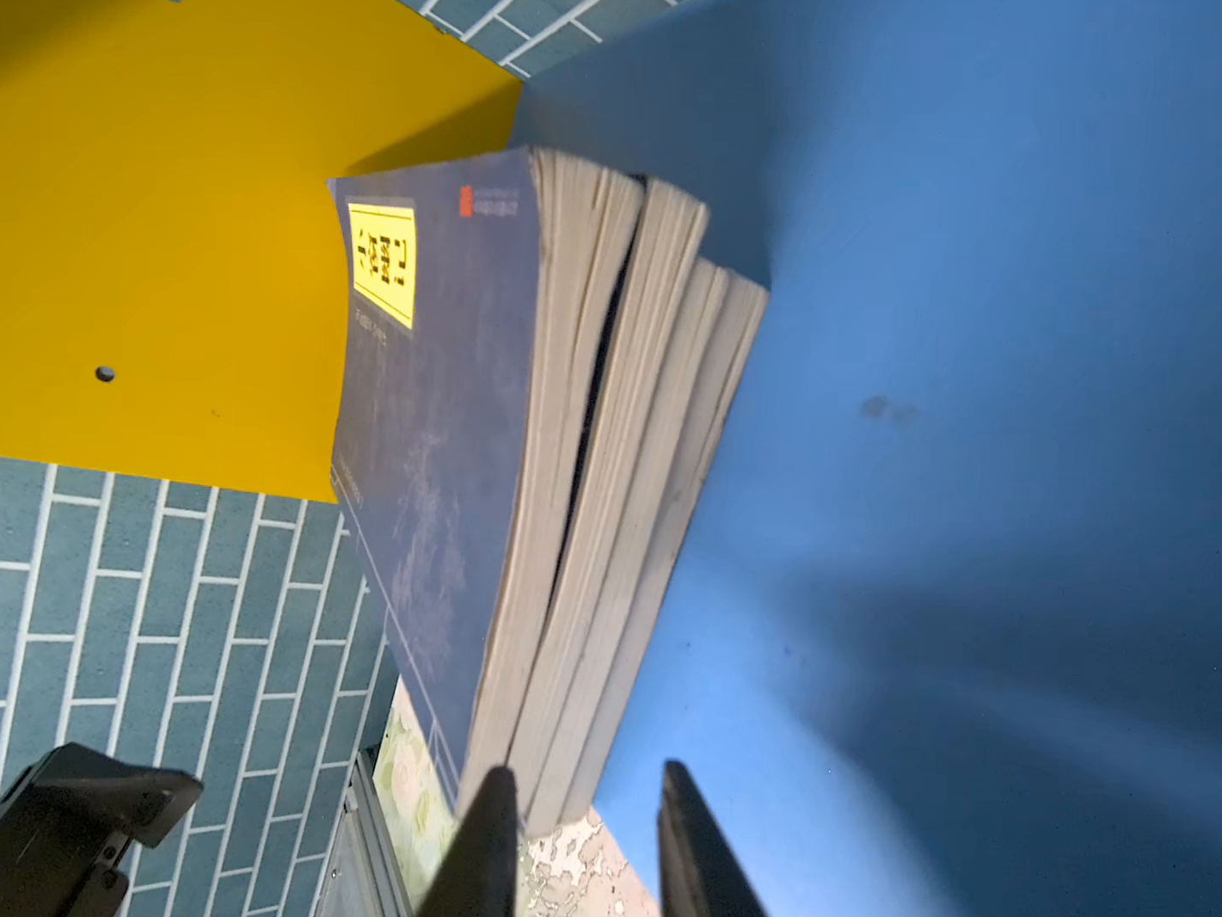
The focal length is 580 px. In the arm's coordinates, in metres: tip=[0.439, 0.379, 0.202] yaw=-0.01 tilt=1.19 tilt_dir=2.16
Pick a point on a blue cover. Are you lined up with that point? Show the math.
Blue cover: pixel (433, 407)
Going straight down, the gripper lands at: (734, 781)
Offset right in the picture ≈ -0.043 m
Offset up in the picture ≈ 0.081 m
Picture right, in the arm's axes = (cos(yaw), sin(yaw)) = (cos(-0.01), sin(-0.01)) = (1.000, -0.010)
Picture up, in the arm's axes = (-sin(yaw), cos(yaw)) = (0.010, 1.000)
Move = offset right * picture right + offset up * picture up = -0.043 * (1.000, -0.010) + 0.081 * (0.010, 1.000) = (-0.042, 0.081) m
Goal = tip + move = (0.439, 0.379) + (-0.042, 0.081) = (0.397, 0.460) m
Length of the move = sqrt((-0.042)^2 + 0.081^2) = 0.091 m
Lined up (within 0.02 m)? 0.091 >= 0.02, so no
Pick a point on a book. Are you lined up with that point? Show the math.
Book: pixel (548, 342)
Going straight down, the gripper lands at: (734, 781)
Offset right in the picture ≈ 0.015 m (measured in the arm's xy plane; from this camera angle, the point appears left of the landing spot)
Offset up in the picture ≈ 0.067 m
Picture right, in the arm's axes = (cos(yaw), sin(yaw)) = (cos(-0.01), sin(-0.01)) = (1.000, -0.010)
Picture up, in the arm's axes = (-sin(yaw), cos(yaw)) = (0.010, 1.000)
Move = offset right * picture right + offset up * picture up = 0.015 * (1.000, -0.010) + 0.067 * (0.010, 1.000) = (0.016, 0.067) m
Goal = tip + move = (0.439, 0.379) + (0.016, 0.067) = (0.455, 0.446) m
Length of the move = sqrt(0.016^2 + 0.067^2) = 0.069 m
Lined up (within 0.02 m)? 0.069 >= 0.02, so no
